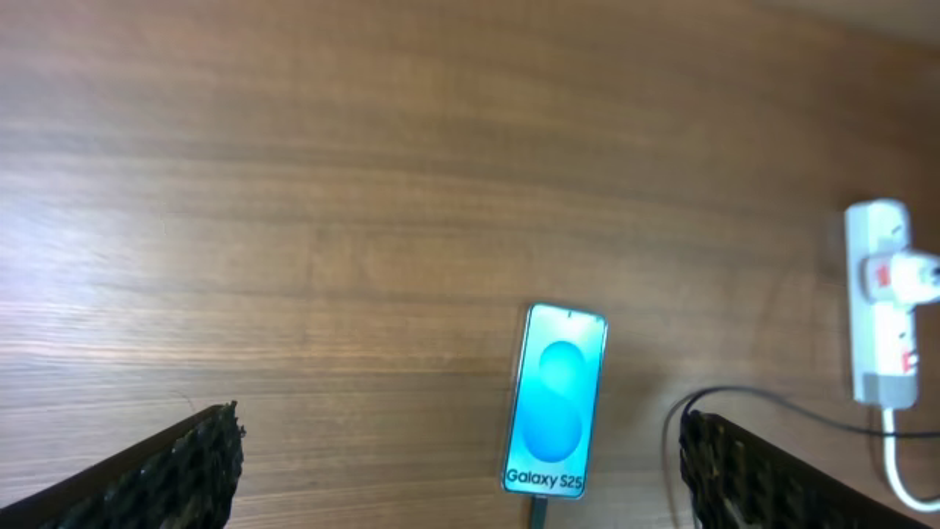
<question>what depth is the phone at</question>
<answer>I'd say 38.8 centimetres.</answer>
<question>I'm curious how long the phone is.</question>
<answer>That's around 14.5 centimetres.</answer>
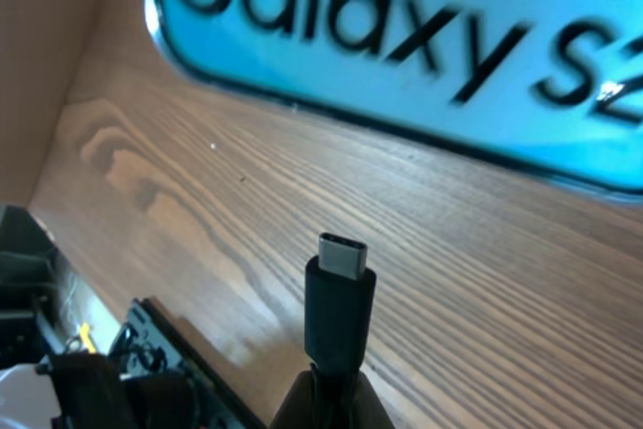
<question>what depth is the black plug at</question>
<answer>I'd say 8.3 centimetres.</answer>
